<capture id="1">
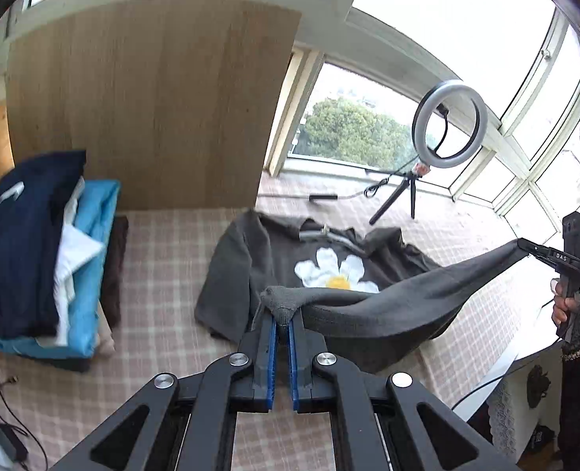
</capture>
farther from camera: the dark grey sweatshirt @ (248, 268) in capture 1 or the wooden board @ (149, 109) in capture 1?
dark grey sweatshirt
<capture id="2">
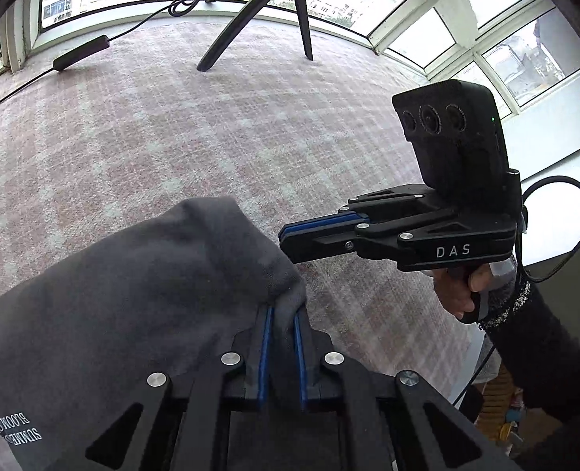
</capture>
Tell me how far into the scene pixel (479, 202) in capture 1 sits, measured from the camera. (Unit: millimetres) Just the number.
1219
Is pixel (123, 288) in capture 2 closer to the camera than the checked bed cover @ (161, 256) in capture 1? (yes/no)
yes
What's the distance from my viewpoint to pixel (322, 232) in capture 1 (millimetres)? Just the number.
535
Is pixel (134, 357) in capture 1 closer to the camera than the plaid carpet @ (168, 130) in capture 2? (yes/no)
no
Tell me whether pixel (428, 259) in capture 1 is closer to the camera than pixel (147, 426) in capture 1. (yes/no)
no
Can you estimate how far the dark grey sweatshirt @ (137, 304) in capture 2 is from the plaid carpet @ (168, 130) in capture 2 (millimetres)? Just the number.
152
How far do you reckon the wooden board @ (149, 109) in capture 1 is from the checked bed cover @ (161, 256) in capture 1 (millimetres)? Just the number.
243
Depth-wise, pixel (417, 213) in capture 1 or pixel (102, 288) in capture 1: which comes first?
pixel (102, 288) in capture 1
